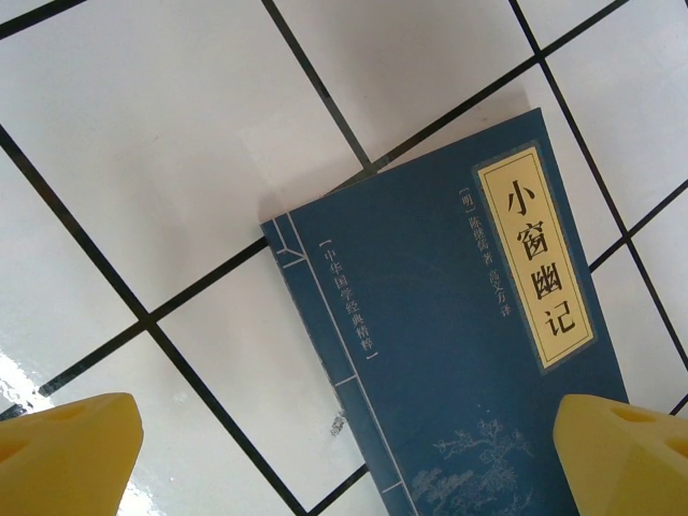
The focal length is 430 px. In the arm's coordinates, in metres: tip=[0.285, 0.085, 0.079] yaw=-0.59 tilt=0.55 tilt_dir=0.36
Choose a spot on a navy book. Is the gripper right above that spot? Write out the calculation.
Navy book: pixel (438, 278)
Going straight down, the gripper lands at: (283, 347)
Offset right in the picture ~ 0.060 m
Offset up in the picture ~ 0.026 m
Picture right, in the arm's axes = (cos(yaw), sin(yaw)) = (cos(-0.59), sin(-0.59)) = (0.831, -0.556)
Picture up, in the arm's axes = (-sin(yaw), cos(yaw)) = (0.556, 0.831)
Move = offset right * picture right + offset up * picture up = 0.060 * (0.831, -0.556) + 0.026 * (0.556, 0.831) = (0.064, -0.012) m
Goal = tip + move = (0.285, 0.085) + (0.064, -0.012) = (0.349, 0.073) m
Distance to move = sqrt(0.064**2 + (-0.012)**2) = 0.065 m
Lined up (within 0.02 m)? 0.065 >= 0.02, so no
